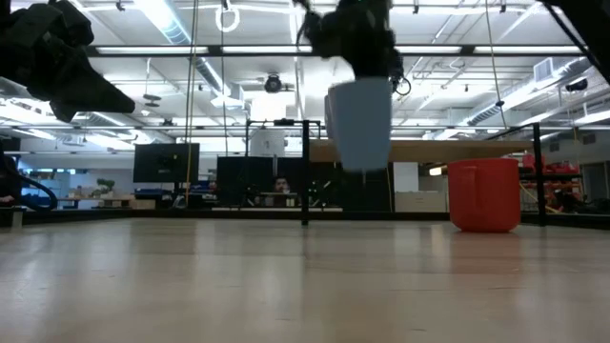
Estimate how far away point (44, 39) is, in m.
0.292
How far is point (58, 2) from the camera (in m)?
0.362
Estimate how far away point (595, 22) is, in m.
0.387
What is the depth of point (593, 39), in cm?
39.8
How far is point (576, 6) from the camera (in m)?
0.397
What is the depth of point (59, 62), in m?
0.336
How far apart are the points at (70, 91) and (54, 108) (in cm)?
8.7
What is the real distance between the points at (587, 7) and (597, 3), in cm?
0.9
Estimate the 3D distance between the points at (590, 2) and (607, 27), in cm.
3.7
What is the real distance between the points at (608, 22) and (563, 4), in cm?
5.9
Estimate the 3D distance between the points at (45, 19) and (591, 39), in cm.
62.3
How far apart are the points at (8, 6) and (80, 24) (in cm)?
9.0
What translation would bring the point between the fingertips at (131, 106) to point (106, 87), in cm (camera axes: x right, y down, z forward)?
-1.6, -1.8, -2.4
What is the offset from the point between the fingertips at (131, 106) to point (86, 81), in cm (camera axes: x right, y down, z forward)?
-3.3, -2.2, -3.4
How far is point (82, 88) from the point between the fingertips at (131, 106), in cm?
5.4
